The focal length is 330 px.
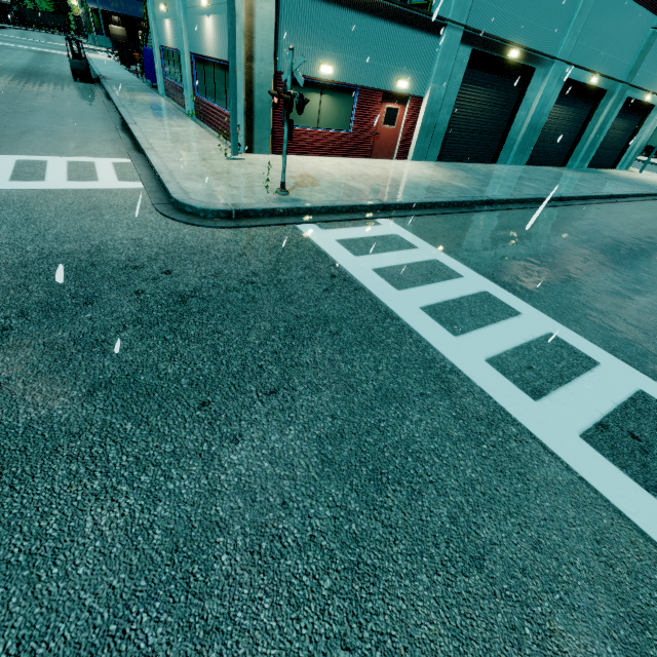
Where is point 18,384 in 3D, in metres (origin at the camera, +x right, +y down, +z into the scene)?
(-3.14, 0.57, 3.34)

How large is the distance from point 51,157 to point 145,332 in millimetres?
8524

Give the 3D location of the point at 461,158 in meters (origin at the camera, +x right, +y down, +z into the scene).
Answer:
(7.21, -9.22, 17.83)

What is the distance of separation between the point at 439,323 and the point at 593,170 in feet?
89.8

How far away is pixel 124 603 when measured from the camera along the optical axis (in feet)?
7.13

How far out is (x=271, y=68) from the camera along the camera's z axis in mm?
10539

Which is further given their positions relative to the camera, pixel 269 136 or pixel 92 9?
pixel 92 9

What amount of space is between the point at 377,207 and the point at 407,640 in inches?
355

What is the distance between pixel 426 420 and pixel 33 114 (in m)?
17.9

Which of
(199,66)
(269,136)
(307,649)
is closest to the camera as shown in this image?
(307,649)

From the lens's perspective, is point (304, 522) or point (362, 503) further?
point (362, 503)

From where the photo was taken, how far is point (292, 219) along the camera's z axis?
7863mm

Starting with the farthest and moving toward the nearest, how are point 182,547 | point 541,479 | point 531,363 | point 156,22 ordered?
1. point 156,22
2. point 531,363
3. point 541,479
4. point 182,547

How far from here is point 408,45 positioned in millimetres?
12508

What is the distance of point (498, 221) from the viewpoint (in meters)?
10.6

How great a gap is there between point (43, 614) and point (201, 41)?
715 inches

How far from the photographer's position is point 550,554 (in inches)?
111

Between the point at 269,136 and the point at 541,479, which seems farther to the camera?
the point at 269,136

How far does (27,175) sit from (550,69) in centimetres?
2255

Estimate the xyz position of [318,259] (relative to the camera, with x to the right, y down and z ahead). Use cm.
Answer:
(-19, -138, 656)

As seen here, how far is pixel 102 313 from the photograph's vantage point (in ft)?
14.3

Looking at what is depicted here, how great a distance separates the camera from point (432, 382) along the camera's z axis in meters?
4.26

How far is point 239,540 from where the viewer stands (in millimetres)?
2551
